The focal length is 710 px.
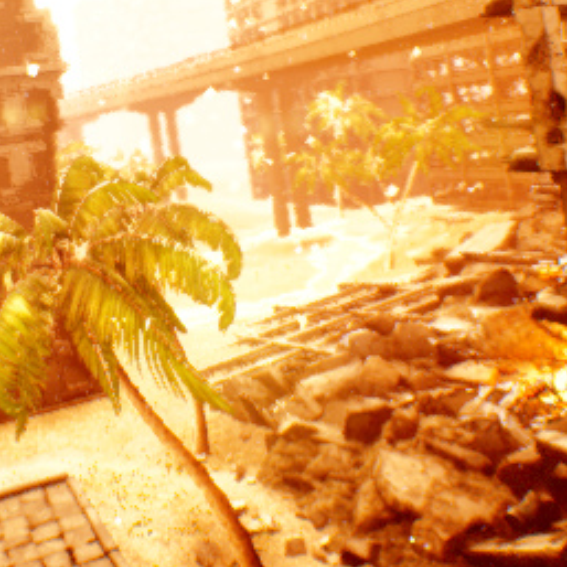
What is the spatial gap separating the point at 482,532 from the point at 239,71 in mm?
57741

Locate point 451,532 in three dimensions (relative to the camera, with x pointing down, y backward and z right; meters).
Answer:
(5.54, -19.71, 3.64)

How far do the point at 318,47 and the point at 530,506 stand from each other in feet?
154

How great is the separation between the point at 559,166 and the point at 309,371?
19.4m

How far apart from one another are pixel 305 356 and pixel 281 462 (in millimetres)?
10861

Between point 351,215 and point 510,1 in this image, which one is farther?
point 351,215

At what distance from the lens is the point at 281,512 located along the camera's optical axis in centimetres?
2205

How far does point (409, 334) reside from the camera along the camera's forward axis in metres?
32.4

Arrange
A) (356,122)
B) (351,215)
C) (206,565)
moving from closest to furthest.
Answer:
(206,565) → (356,122) → (351,215)

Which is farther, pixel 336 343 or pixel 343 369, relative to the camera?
pixel 336 343

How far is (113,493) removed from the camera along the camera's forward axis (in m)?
24.1

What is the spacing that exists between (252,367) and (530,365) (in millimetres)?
11122

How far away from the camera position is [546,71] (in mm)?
13315

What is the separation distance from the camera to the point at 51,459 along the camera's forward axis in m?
27.8

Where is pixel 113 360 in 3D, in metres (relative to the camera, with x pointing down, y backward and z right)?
(1.80, -17.43, -4.16)

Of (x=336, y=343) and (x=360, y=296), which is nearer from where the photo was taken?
(x=336, y=343)

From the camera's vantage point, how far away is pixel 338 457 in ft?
78.2

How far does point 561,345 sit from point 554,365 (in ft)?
4.68

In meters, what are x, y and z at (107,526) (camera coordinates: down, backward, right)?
(7.01, -22.57, -5.44)

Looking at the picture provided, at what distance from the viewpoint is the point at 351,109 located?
7690 centimetres

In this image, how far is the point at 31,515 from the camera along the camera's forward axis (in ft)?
74.8

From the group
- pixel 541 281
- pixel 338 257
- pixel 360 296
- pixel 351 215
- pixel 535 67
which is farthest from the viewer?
pixel 351 215

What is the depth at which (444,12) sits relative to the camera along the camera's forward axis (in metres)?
47.0
